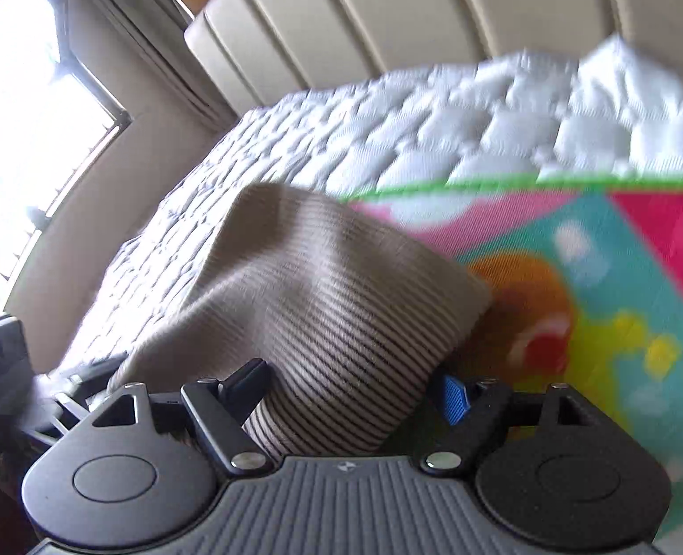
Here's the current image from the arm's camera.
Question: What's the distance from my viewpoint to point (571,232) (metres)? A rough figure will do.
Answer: Around 0.16 m.

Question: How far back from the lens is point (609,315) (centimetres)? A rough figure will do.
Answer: Around 13 cm.

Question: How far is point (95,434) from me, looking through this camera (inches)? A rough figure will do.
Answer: Around 2 in.

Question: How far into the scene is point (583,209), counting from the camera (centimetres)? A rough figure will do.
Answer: Around 16 cm.

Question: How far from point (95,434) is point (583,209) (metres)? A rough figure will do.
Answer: Around 0.25 m.

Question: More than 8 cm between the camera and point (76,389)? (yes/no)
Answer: Yes.

